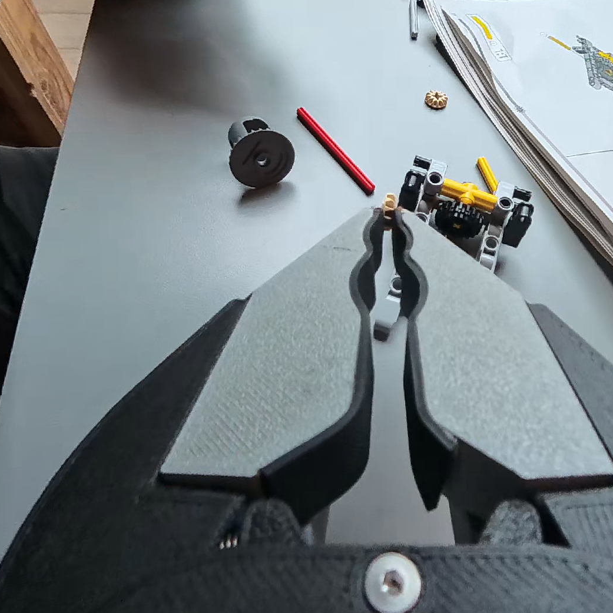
Q: Does point (143, 353) appear deeper in the image than point (430, 358)?
(A) No (B) Yes
A: B
Q: Point (373, 111) is how far from the camera?
(A) 24.5 cm (B) 53.3 cm (C) 116.1 cm (D) 11.2 cm
A: A
Q: From where the camera stands, is point (556, 215) or point (83, 66) closer?
(A) point (83, 66) (B) point (556, 215)
A: B
Q: How distant is point (83, 66) from point (430, 358)?
(A) 26.3 cm (B) 17.0 cm
A: A
Q: How far away does point (507, 242) sit from the point where this was shot?
(A) 9.3 cm (B) 13.5 cm (C) 19.4 cm (D) 28.1 cm
A: C
Q: how far between point (373, 111) and point (507, 222)
(A) 7.2 cm (B) 14.2 cm (C) 20.0 cm (D) 10.1 cm
A: D
Q: distance from camera to point (507, 222)?
(A) 28.9 cm (B) 19.2 cm (C) 12.8 cm (D) 43.6 cm
A: B
